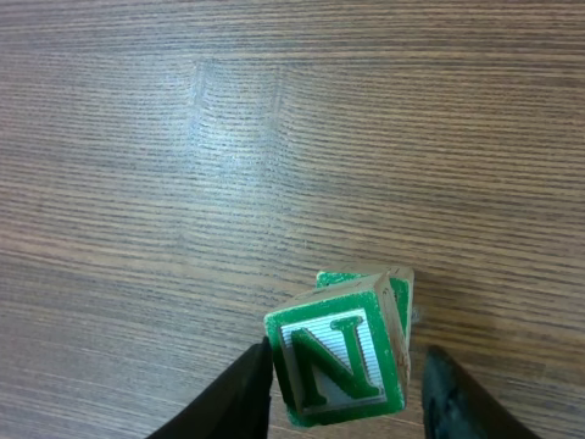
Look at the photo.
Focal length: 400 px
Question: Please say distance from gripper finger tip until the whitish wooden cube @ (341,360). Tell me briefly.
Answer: Right now, the whitish wooden cube @ (341,360) is 0.4 cm from the gripper tips.

